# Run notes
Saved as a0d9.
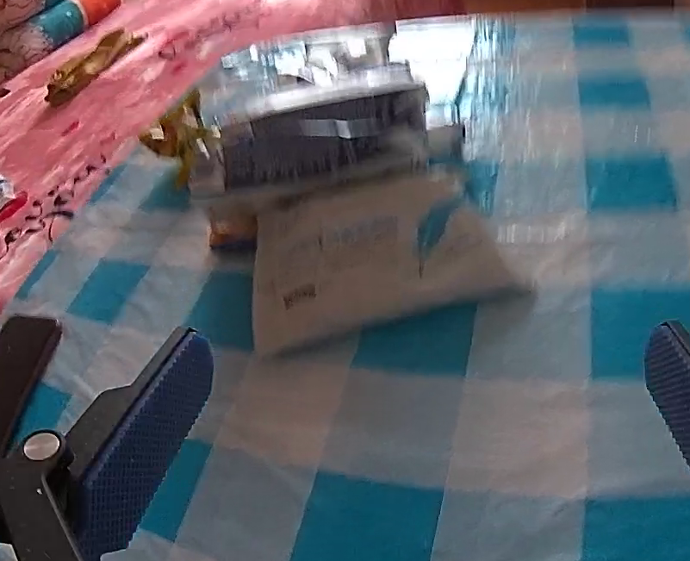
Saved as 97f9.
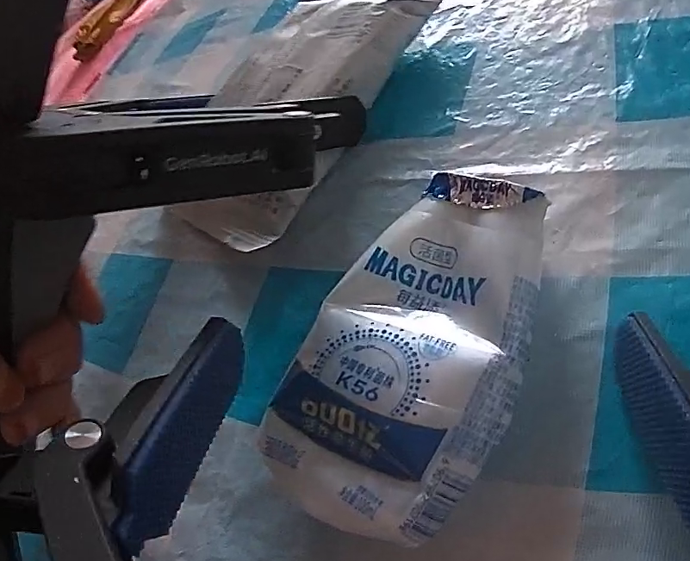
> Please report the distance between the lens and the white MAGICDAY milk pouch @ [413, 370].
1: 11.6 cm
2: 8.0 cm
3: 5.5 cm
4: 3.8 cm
1
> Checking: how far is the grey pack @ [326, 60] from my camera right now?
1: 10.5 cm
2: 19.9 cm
2
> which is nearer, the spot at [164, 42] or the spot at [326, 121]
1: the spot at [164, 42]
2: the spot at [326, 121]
2
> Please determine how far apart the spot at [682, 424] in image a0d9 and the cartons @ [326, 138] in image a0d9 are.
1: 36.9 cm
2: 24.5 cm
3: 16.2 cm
2
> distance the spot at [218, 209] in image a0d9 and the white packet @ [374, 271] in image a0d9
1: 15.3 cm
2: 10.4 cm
2
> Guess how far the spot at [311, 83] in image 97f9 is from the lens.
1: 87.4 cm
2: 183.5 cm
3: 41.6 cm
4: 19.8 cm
4
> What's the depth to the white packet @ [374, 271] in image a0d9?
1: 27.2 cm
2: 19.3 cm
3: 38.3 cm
1
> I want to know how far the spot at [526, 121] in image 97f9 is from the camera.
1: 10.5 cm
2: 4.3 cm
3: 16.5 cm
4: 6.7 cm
3
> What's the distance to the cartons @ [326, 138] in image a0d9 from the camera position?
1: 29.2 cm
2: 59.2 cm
1
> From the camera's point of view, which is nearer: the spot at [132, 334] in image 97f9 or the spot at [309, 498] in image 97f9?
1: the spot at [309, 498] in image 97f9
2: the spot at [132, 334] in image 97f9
1
